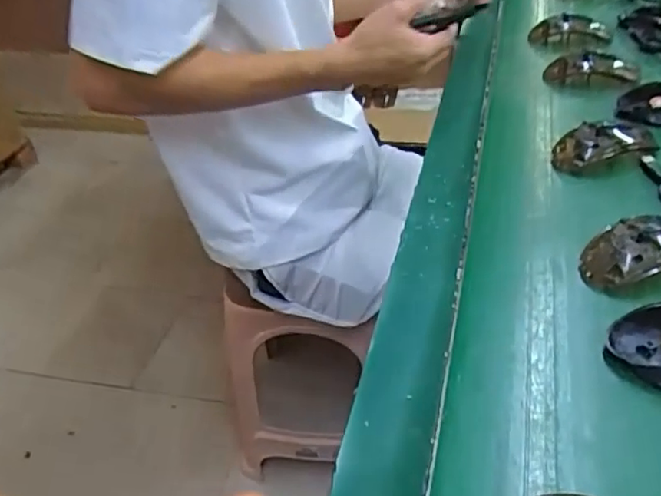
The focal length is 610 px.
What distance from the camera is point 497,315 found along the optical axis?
0.45m

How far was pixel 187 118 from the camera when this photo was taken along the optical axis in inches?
29.02

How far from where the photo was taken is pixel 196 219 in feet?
2.74

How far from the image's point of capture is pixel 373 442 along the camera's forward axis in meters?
0.36

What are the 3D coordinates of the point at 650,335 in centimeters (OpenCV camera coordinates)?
(21.4, 5.9, 39.4)

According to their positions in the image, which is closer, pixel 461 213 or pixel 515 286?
pixel 515 286

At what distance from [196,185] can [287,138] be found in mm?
134

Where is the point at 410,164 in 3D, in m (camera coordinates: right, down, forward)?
(0.134, -0.139, 1.015)

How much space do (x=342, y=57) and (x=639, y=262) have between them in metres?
0.35

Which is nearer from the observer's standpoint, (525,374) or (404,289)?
(525,374)

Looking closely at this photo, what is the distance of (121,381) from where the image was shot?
58.16 inches

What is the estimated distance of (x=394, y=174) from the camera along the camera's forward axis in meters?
0.97

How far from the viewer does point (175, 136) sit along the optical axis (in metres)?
0.76

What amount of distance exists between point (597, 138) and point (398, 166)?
1.464 ft

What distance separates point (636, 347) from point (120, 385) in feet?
4.28

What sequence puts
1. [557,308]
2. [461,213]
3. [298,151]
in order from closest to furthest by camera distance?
[557,308] < [461,213] < [298,151]

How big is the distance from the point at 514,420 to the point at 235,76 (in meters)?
0.43

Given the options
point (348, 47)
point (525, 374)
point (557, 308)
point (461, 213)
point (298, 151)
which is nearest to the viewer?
point (525, 374)

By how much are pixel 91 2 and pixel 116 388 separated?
1.07 metres

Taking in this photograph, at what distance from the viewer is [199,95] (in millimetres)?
647

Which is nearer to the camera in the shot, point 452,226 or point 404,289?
point 404,289

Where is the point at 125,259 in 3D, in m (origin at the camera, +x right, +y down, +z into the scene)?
(-0.589, 0.032, 1.821)

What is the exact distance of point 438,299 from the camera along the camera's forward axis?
44.6 cm
